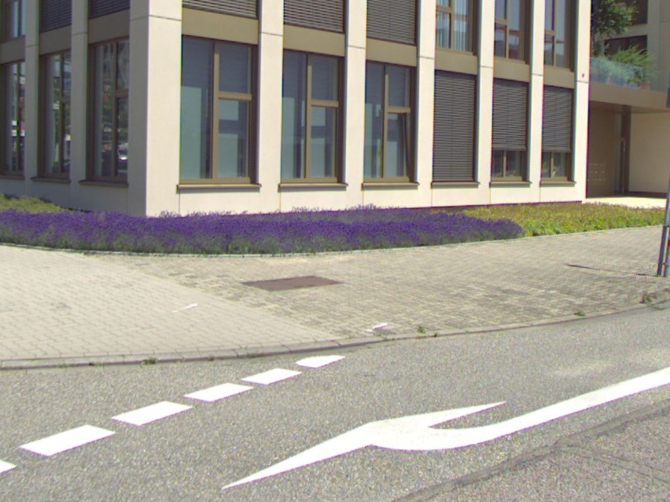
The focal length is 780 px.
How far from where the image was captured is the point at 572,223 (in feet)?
61.7

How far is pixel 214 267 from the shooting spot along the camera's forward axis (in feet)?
35.8

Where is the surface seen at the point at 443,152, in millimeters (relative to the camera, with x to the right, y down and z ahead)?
(2962, -2627, 21625)

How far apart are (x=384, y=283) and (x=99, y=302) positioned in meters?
3.75

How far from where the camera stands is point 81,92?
1687 centimetres

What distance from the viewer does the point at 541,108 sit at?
2458 cm

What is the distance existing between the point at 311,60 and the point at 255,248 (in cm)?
707

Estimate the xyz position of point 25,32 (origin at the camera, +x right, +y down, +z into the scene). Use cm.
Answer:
(-784, -532, 1888)

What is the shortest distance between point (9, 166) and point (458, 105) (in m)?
12.7

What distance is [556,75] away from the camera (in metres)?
25.2

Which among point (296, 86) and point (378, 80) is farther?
point (378, 80)

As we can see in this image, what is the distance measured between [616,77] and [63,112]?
80.1 feet

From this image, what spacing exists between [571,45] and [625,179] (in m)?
13.8

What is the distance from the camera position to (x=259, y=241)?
40.8ft

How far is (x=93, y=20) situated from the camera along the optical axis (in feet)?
54.1

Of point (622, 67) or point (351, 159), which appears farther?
point (622, 67)

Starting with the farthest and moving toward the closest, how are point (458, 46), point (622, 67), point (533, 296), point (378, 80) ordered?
point (622, 67) → point (458, 46) → point (378, 80) → point (533, 296)

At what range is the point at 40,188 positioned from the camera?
18.7 meters

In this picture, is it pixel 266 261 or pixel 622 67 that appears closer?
pixel 266 261

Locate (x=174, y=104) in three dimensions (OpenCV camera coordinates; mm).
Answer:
(-3222, -2842, 15306)

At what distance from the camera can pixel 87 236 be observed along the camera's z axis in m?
11.8

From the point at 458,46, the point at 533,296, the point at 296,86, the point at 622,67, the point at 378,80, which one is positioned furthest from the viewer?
the point at 622,67

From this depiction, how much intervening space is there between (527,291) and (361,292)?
238cm
